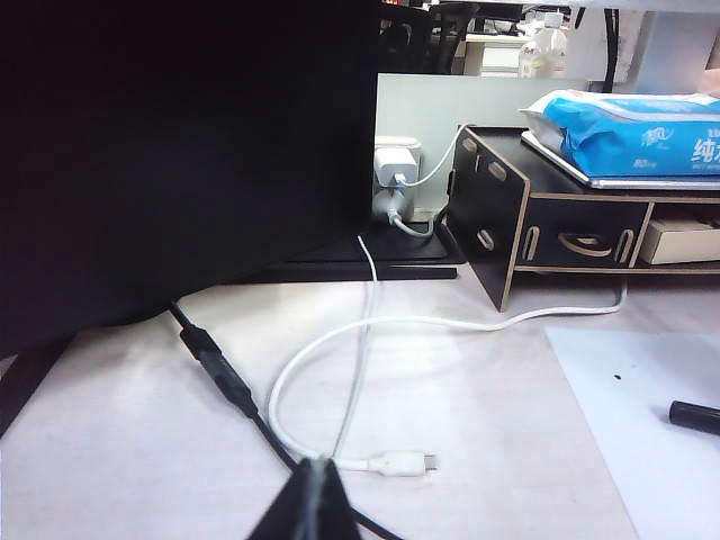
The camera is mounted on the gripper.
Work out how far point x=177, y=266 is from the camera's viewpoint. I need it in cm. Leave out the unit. 35.7
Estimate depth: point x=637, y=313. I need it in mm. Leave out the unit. 457
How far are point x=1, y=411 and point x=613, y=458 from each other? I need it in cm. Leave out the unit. 37.4
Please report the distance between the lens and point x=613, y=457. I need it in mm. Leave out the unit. 309
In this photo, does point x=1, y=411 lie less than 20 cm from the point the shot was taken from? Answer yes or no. no
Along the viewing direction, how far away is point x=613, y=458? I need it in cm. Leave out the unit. 30.8
